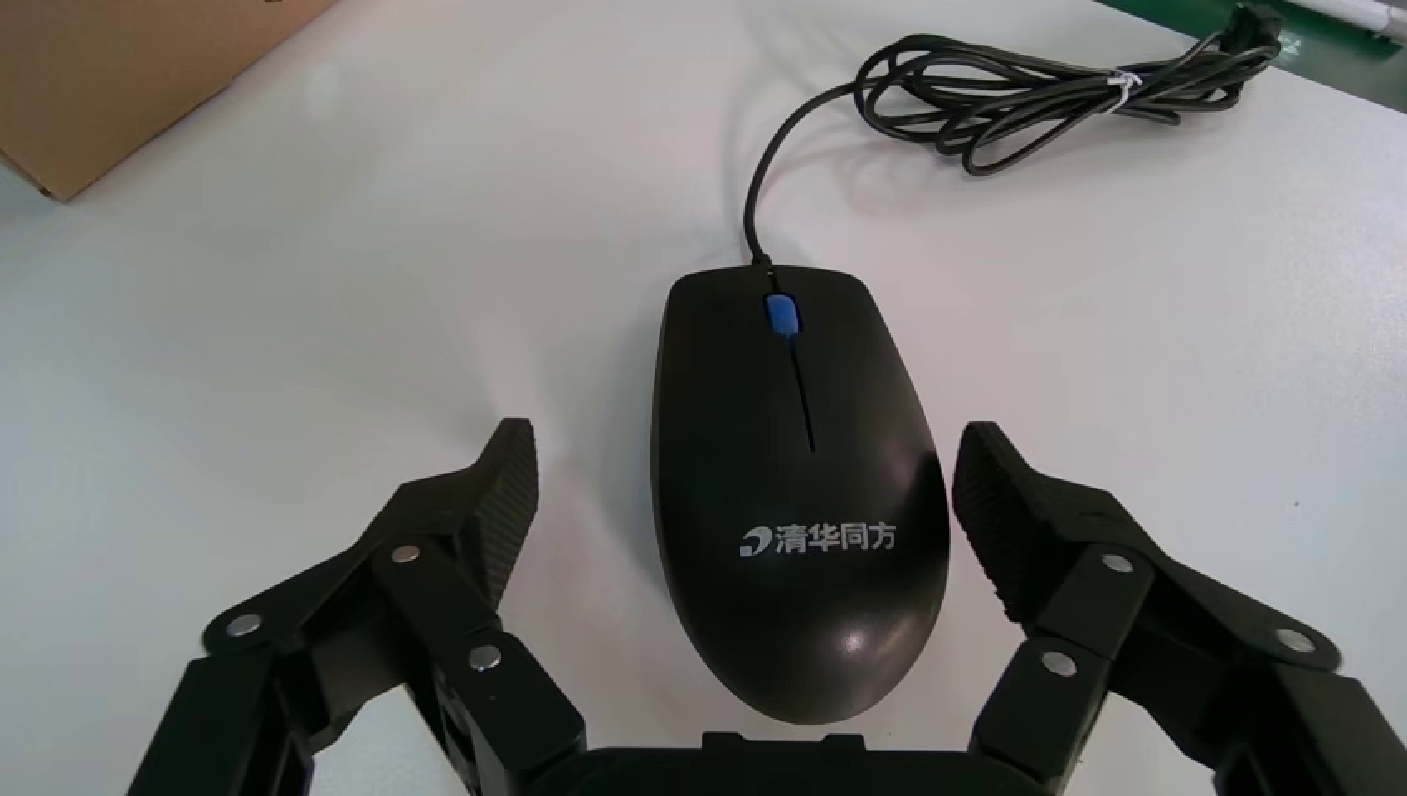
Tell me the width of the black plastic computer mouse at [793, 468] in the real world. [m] In reality, the black plastic computer mouse at [793, 468] is 0.060 meters wide.
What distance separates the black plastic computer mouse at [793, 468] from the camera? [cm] Looking through the camera, the black plastic computer mouse at [793, 468] is about 14.4 centimeters away.
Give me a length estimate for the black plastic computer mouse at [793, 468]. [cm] Taking its longest dimension, the black plastic computer mouse at [793, 468] measures about 10.4 centimeters.
